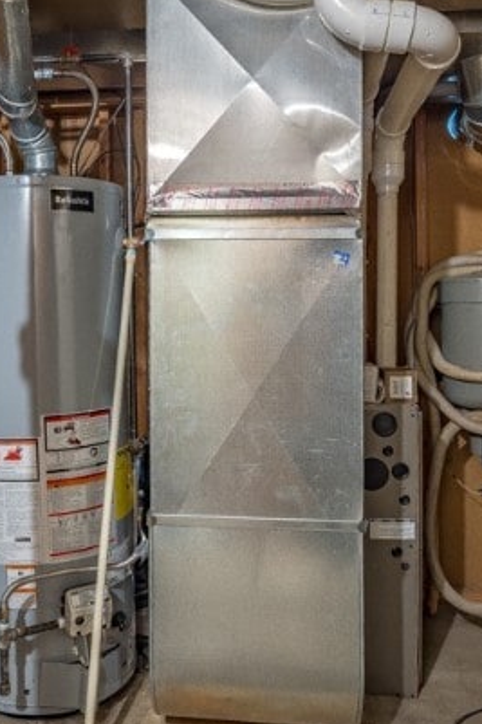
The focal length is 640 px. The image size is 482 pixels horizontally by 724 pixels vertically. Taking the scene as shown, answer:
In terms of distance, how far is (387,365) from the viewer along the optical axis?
7.91 feet

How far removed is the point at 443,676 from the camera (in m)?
2.20

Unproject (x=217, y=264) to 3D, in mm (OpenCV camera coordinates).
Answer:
(-69, -264, 1814)

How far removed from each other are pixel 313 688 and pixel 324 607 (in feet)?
0.79

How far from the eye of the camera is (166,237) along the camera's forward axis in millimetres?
1821

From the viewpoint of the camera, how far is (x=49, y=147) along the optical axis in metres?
2.27

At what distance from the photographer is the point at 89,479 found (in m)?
1.92

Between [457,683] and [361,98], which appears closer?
[361,98]

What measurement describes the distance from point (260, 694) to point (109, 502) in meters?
0.71

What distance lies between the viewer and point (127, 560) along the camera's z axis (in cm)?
202

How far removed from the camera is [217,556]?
1797mm

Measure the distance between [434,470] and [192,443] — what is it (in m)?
1.22

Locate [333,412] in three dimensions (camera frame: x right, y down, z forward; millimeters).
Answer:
(251, 145, 1790)

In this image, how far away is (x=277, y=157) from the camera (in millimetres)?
1831

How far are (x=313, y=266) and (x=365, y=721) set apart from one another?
140cm

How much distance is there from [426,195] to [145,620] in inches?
81.1

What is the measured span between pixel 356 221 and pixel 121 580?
1.31 m

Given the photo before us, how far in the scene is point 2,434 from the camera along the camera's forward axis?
1.86 m

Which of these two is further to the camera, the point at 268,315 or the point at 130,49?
the point at 130,49

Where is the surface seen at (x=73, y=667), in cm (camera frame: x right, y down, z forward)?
(-52, 94, 187)

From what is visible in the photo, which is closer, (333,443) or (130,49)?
(333,443)
